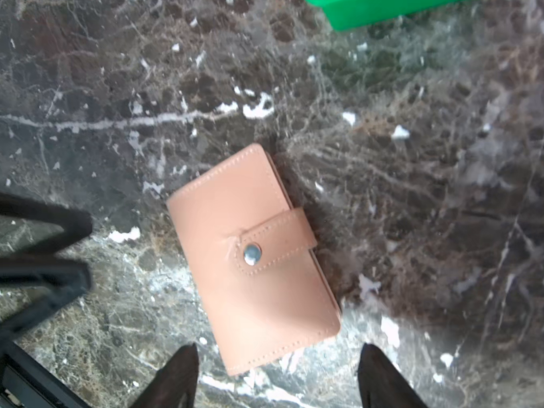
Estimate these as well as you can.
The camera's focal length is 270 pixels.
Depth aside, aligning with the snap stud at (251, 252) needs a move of 1.4 centimetres left and 0.0 centimetres up.
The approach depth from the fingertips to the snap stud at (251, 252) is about 5.7 centimetres.
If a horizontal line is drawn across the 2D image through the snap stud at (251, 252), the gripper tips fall below it.
